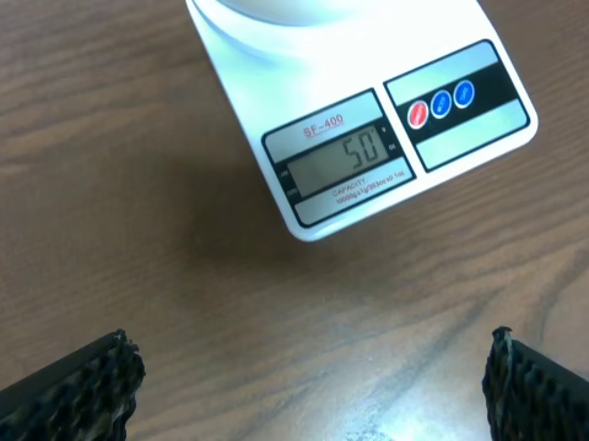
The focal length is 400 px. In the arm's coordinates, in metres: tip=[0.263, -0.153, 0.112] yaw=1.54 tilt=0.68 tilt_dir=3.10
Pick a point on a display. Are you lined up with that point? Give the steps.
Display: at (350, 154)
Where the gripper would land if it went straight down: (313, 334)
Error right in the image ≈ 0.019 m
Error up in the image ≈ 0.094 m
Image right, in the arm's axes = (cos(yaw), sin(yaw)) = (cos(1.54), sin(1.54)) = (0.031, 1.000)
Image up, in the arm's axes = (-sin(yaw), cos(yaw)) = (-1.000, 0.031)
Move = error right × image right + error up × image up = 0.019 × (0.031, 1.000) + 0.094 × (-1.000, 0.031) = (-0.093, 0.022) m
Target = tip + move = (0.263, -0.153) + (-0.093, 0.022) = (0.170, -0.131) m
Distance to move = √((-0.093)² + 0.022²) = 0.096 m
Lined up (within 0.02 m)? 0.096 ≥ 0.02, so no
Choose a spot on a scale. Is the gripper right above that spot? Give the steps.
Scale: at (379, 98)
Where the gripper would land if it went straight down: (313, 334)
Error right in the image ≈ 0.035 m
Error up in the image ≈ 0.125 m
Image right, in the arm's axes = (cos(yaw), sin(yaw)) = (cos(1.54), sin(1.54)) = (0.031, 1.000)
Image up, in the arm's axes = (-sin(yaw), cos(yaw)) = (-1.000, 0.031)
Move = error right × image right + error up × image up = 0.035 × (0.031, 1.000) + 0.125 × (-1.000, 0.031) = (-0.124, 0.039) m
Target = tip + move = (0.263, -0.153) + (-0.124, 0.039) = (0.139, -0.114) m
Distance to move = √((-0.124)² + 0.039²) = 0.130 m
Lined up (within 0.02 m)? 0.130 ≥ 0.02, so no
